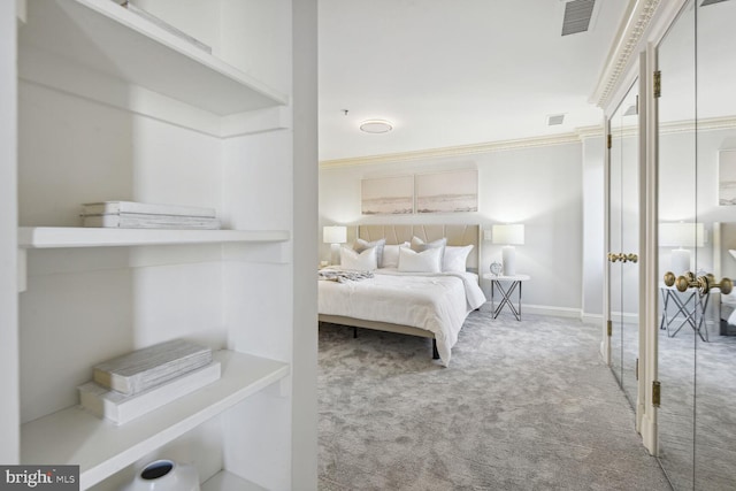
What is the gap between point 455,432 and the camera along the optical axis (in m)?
2.03

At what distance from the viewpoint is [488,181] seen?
5.11m

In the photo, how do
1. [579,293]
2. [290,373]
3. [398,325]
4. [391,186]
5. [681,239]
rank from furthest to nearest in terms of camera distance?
[391,186], [579,293], [398,325], [681,239], [290,373]

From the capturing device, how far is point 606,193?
9.61ft

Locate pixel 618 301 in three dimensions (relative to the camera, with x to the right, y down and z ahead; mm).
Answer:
(1900, 428, 2650)

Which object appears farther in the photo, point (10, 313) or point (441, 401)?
point (441, 401)

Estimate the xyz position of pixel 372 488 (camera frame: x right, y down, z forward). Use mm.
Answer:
(19, 1116, 1604)

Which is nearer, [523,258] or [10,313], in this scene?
[10,313]

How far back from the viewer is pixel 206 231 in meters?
0.76

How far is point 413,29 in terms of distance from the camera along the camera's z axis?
2.25m

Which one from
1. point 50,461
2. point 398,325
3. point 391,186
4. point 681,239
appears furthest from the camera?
point 391,186

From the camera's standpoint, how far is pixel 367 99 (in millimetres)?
3387

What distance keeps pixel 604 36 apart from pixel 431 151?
308cm

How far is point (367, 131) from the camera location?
14.2 ft

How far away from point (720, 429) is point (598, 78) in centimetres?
275

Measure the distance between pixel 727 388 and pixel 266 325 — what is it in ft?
5.25

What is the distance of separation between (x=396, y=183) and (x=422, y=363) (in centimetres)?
335

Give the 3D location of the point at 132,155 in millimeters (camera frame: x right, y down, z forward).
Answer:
(-606, -231, 899)

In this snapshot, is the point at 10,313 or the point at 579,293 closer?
the point at 10,313

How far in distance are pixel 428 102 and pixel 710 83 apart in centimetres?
244

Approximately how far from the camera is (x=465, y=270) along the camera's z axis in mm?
4875

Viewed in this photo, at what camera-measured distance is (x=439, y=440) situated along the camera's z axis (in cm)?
196

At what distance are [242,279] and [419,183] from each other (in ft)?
15.5
